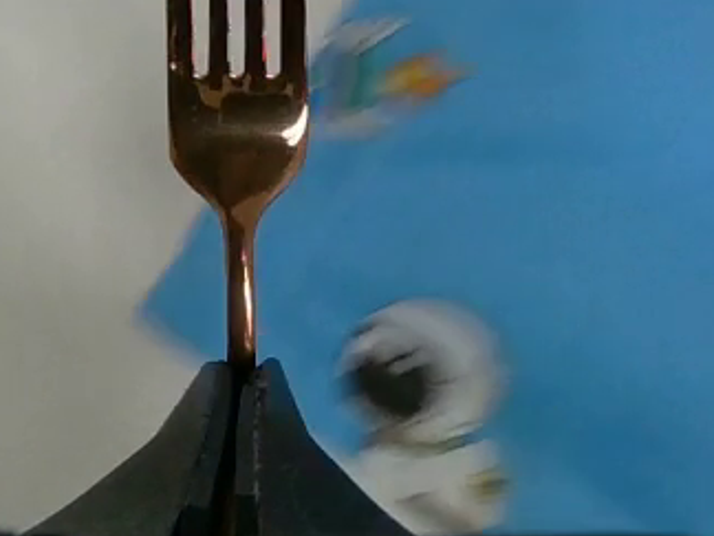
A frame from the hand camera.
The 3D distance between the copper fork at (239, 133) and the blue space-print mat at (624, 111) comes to 104 mm.
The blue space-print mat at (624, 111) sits 206 mm from the camera.
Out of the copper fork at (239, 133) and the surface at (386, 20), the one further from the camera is the surface at (386, 20).
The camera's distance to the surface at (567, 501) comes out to 210 mm.
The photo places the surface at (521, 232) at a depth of 208 mm.
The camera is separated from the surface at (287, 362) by 214 mm.
